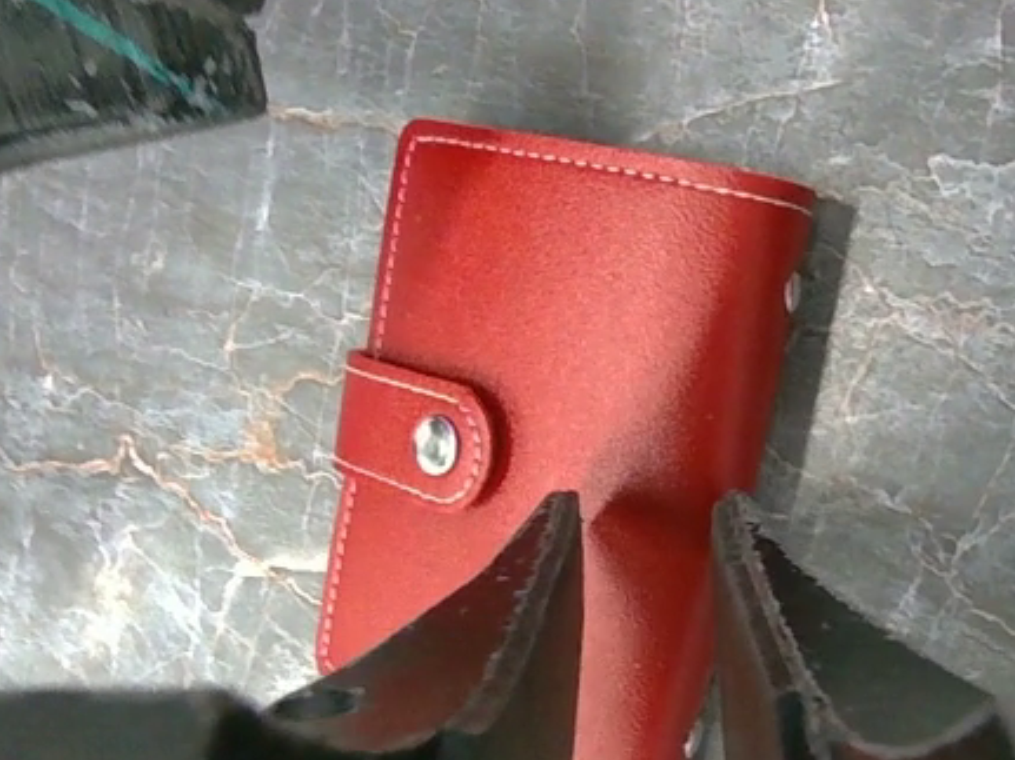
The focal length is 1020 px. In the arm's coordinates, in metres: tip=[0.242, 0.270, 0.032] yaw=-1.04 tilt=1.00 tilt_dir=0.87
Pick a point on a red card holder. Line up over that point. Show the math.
Red card holder: pixel (568, 363)
Going straight down, the gripper lands at: (652, 509)
Offset right in the image ≈ -0.013 m
Offset up in the image ≈ 0.021 m
Image right, in the arm's axes = (cos(yaw), sin(yaw)) = (cos(-1.04), sin(-1.04)) = (0.506, -0.862)
Image up, in the arm's axes = (-sin(yaw), cos(yaw)) = (0.862, 0.506)
Move = offset right × image right + offset up × image up = -0.013 × (0.506, -0.862) + 0.021 × (0.862, 0.506) = (0.012, 0.022) m
New position = tip + move = (0.242, 0.270) + (0.012, 0.022) = (0.254, 0.292) m
Length of the move = √(0.012² + 0.022²) = 0.025 m
Lined up before moving (within 0.02 m)? 0.025 ≥ 0.02, so no
